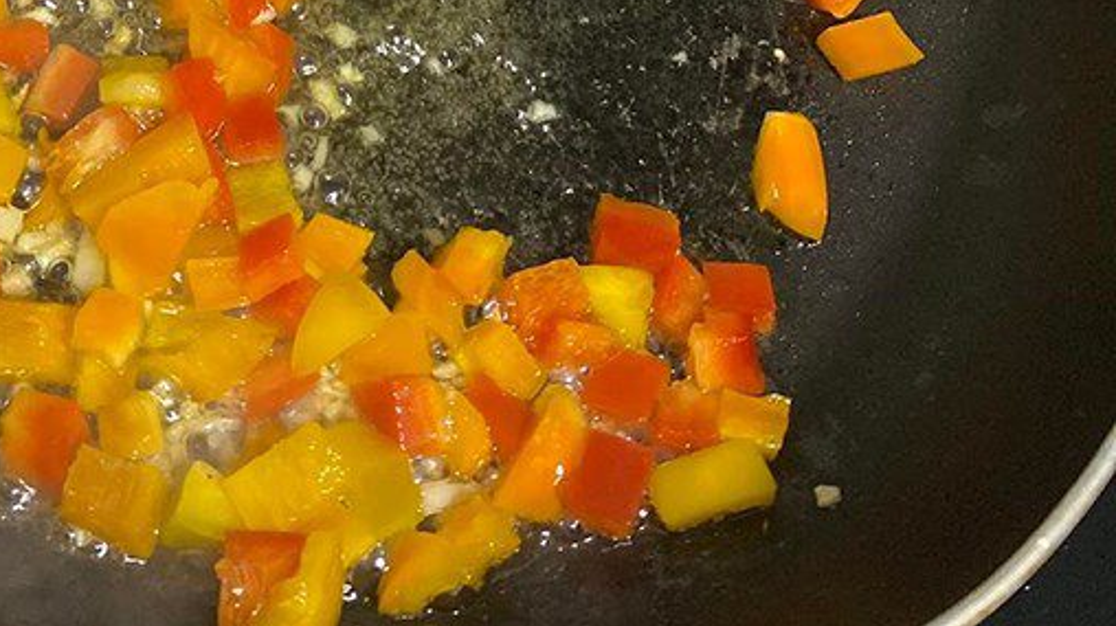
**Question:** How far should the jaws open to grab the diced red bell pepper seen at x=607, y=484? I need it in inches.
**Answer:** I'd put it at 0.5 inches.

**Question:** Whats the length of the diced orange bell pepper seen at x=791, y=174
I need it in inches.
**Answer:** Probably 0.9 inches.

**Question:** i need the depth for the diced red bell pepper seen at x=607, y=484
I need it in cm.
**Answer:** The camera is 42.8 centimeters from the diced red bell pepper seen at x=607, y=484.

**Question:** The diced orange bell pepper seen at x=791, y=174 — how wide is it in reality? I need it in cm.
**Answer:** I'd put it at 1.4 centimeters.

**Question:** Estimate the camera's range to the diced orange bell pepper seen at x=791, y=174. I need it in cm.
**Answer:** About 46.4 centimeters.

